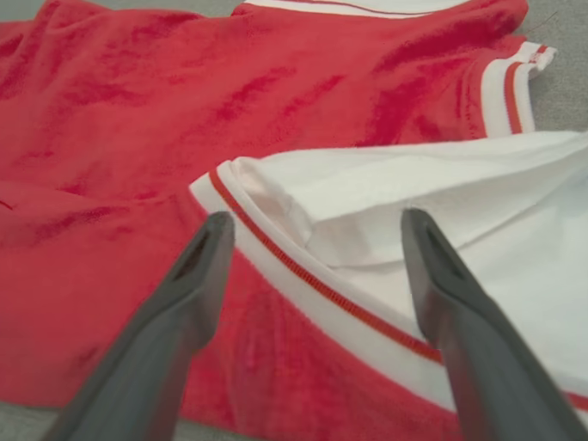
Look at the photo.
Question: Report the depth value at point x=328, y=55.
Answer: Around 22.0 cm.

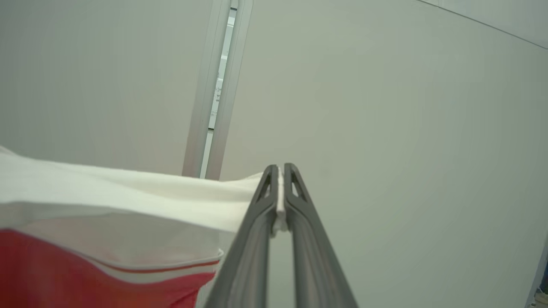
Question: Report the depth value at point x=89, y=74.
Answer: Around 41.0 cm.

